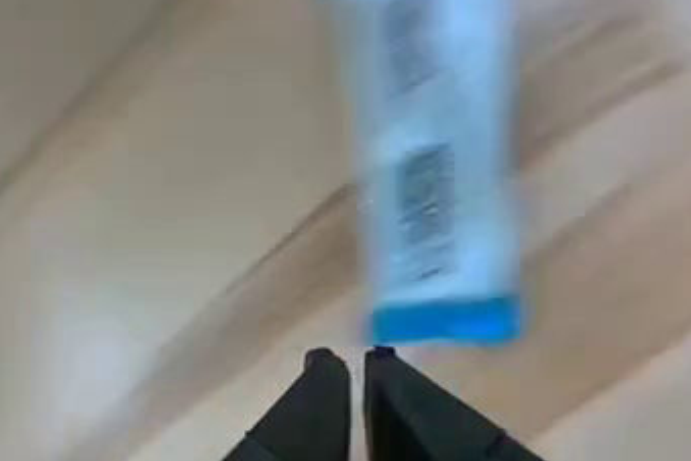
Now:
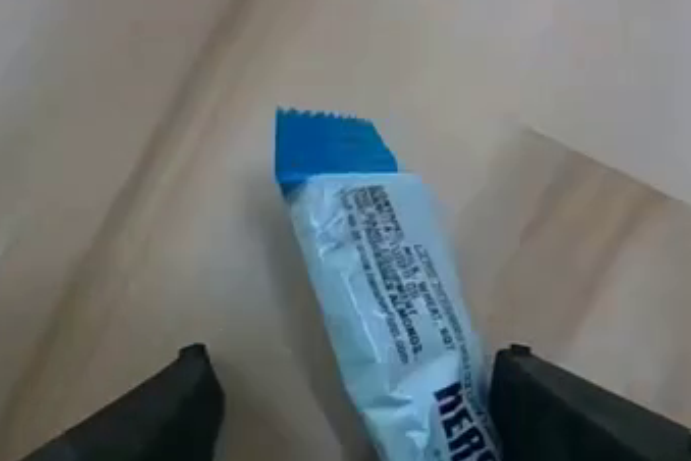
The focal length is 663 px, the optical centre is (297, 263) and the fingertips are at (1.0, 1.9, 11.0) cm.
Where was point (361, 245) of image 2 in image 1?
[393, 48]
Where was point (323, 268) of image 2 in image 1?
[362, 60]
